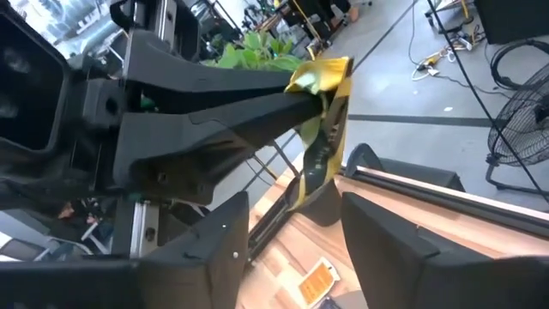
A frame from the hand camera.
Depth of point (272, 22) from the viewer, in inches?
Depth: 174.9 inches.

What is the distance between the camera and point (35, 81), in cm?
11.2 centimetres.

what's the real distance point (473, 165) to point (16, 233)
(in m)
Straight line: 4.413 metres.

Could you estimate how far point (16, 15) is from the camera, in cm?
Roughly 10.7 centimetres from the viewpoint.

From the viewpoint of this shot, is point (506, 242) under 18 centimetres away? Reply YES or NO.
NO

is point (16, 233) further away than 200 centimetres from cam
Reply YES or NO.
YES

